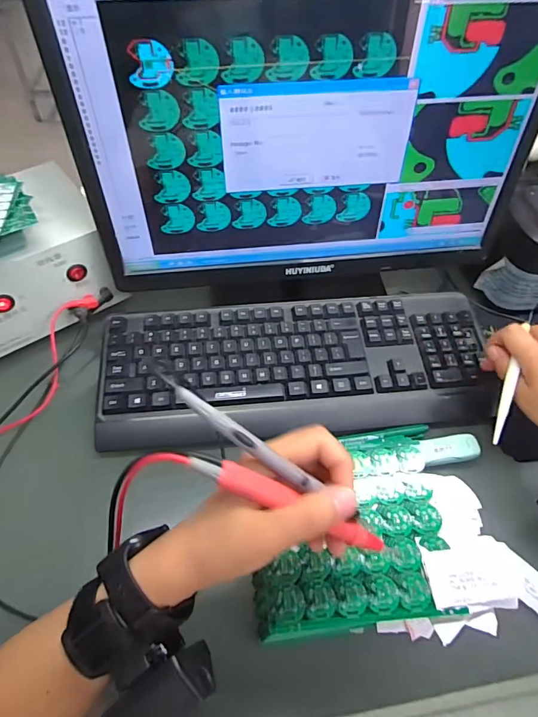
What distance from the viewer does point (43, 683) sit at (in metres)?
0.252

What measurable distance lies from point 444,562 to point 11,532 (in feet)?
1.270

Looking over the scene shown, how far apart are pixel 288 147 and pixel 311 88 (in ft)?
0.170

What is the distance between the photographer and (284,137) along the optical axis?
1.295ft

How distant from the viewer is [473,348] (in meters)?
0.496

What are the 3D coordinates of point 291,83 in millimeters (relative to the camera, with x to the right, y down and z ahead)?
(19, -233, 364)

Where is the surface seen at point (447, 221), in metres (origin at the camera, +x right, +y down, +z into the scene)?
(0.199, -0.152, 0.478)

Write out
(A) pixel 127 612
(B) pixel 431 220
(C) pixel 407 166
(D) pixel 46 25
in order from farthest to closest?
(B) pixel 431 220
(C) pixel 407 166
(D) pixel 46 25
(A) pixel 127 612

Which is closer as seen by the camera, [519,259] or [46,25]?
[46,25]

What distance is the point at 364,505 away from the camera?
0.313 m

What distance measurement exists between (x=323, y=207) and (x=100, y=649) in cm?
41.2

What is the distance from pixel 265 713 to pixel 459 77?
0.555 m

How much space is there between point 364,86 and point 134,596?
43.0cm

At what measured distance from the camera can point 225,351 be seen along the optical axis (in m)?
0.470

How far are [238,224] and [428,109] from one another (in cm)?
20.7

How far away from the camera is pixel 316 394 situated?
454 millimetres

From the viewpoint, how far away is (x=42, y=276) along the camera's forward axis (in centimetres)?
45.3

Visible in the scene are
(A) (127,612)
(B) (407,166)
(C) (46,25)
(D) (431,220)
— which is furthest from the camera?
(D) (431,220)

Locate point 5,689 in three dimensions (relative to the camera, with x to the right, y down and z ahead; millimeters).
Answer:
(-153, 193, 250)

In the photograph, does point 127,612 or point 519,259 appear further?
point 519,259

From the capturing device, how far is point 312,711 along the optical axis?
1.105 feet

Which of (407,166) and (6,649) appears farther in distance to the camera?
(407,166)

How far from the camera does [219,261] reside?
1.570ft
